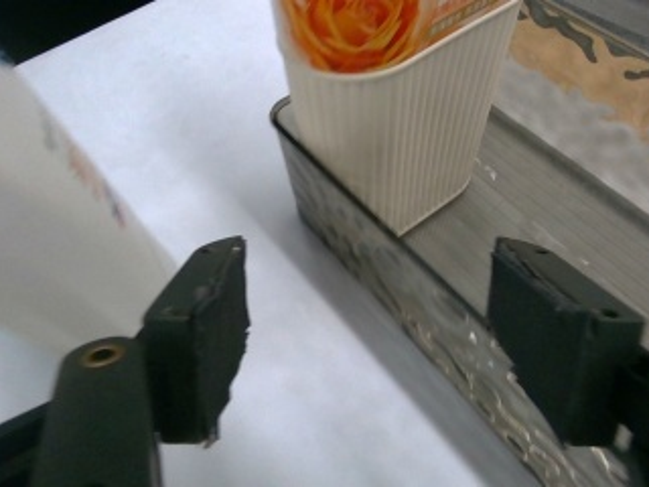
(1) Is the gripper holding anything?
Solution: No, nothing is held between its open jaws.
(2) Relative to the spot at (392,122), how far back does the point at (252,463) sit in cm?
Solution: 3.1
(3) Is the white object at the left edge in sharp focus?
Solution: No, it's blurry.
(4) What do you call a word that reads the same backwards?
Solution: A word that reads the same backwards is called a palindrome.
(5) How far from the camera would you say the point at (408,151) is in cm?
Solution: 18.3
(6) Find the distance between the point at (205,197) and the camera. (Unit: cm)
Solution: 27.1
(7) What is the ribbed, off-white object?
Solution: It is a ribbed container with an orange rose design showing at its top.
